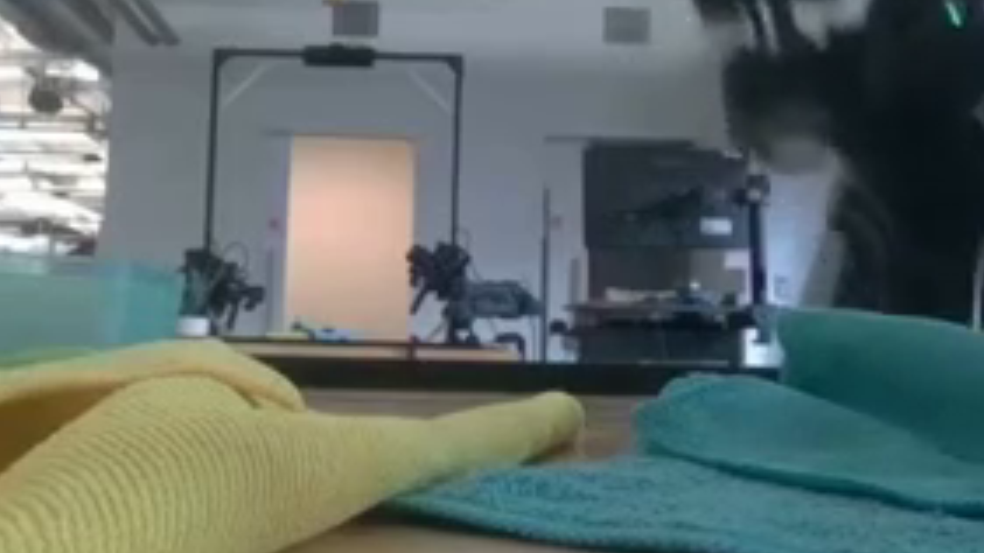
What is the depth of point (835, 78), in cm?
45.2
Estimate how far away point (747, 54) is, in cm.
45.2
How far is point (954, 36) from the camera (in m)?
0.376
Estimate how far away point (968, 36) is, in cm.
37.6
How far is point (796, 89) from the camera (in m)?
0.454
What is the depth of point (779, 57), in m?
0.440
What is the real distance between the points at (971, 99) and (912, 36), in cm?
3.6
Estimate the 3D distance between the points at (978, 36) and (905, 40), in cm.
2.3
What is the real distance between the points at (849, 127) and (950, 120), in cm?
7.4
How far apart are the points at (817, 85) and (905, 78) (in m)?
0.075
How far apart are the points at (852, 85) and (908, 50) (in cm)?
7.6
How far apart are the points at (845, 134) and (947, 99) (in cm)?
8.6
